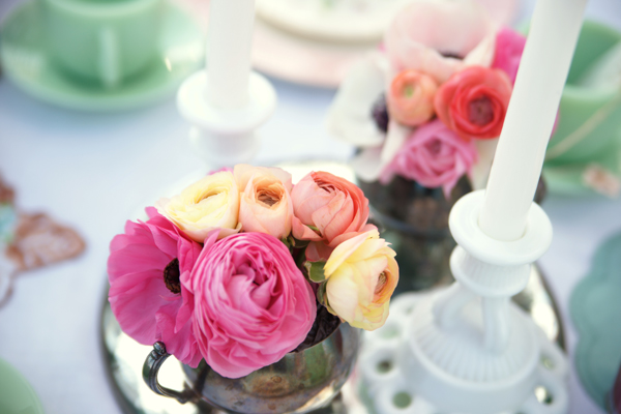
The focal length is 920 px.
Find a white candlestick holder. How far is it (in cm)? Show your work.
Position in the image: (225, 122)
Endpoints: (181, 115), (266, 120)
Apparent span = sqrt((266 - 181)^2 + (120 - 115)^2) = 85 px
Physical span ≈ 4.9 cm
Depth = focal length * physical span / apparent span = 920 * 4.9 / 85 = 53.0 cm
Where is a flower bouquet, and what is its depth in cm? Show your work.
Position in the image: (253, 281)
Endpoints: (110, 291), (397, 268)
Apparent span = sqrt((397 - 110)^2 + (291 - 268)^2) = 288 px
Physical span ≈ 13.2 cm
Depth = focal length * physical span / apparent span = 920 * 13.2 / 288 = 42.2 cm
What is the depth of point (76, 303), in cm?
57.3
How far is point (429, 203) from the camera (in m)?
0.563
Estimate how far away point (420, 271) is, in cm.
59.0
